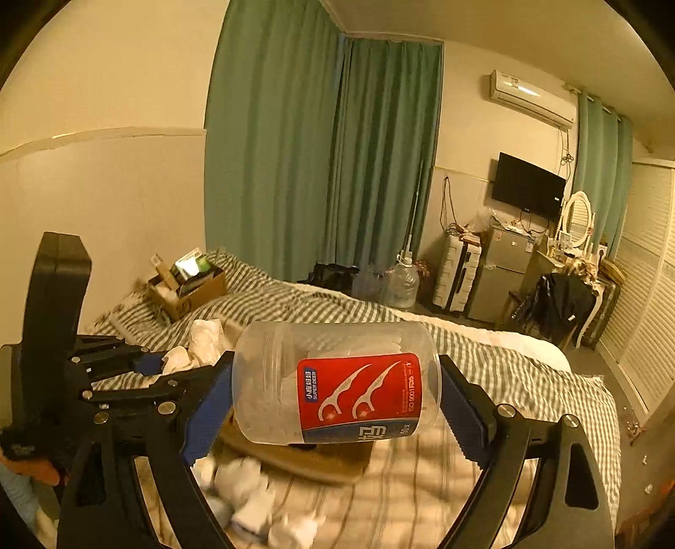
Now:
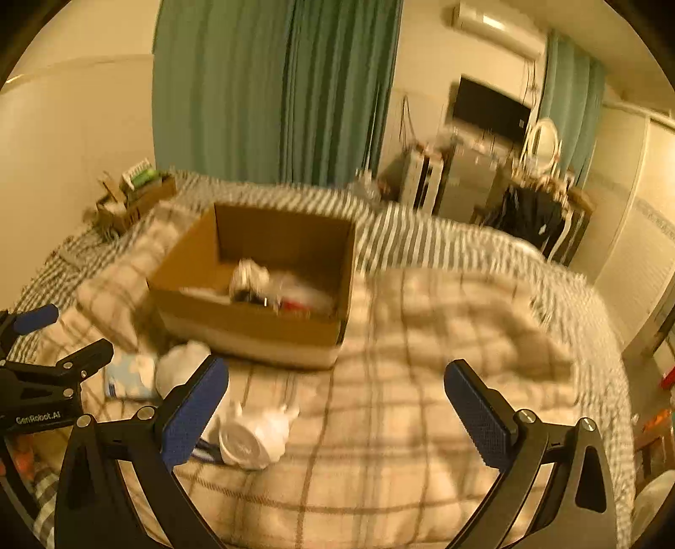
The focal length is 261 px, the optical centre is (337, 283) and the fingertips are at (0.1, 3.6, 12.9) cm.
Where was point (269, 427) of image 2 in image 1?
[305, 530]
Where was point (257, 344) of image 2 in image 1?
[297, 458]
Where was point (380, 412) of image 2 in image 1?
[383, 525]
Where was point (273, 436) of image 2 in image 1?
[308, 537]
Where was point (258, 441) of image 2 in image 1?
[297, 541]
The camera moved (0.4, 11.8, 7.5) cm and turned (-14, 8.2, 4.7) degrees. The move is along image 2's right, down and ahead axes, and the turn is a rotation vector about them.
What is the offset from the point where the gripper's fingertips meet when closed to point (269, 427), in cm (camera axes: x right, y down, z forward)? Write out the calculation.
Same point in image 1: (305, 530)
Lens distortion: too large to triangulate
Estimated depth ≈ 16.5 cm
Right of the camera ≈ -4.9 cm
Down from the camera ≈ 10.5 cm
From the fingertips = (right, down, depth) - fingertips = (-4.9, 10.5, 16.5) - (0.1, 3.6, 12.9) = (-5.0, 6.9, 3.6) cm
Is that point where the fingertips would close? no
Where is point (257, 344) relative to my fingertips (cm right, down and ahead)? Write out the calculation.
Same point in image 1: (297, 458)
Lens distortion: too large to triangulate
Estimated depth ≈ 25.7 cm
Right of the camera ≈ -8.3 cm
Down from the camera ≈ 6.4 cm
From the fingertips = (right, down, depth) - fingertips = (-8.3, 6.4, 25.7) - (0.1, 3.6, 12.9) = (-8.4, 2.8, 12.8) cm
Is that point where the fingertips would close? no
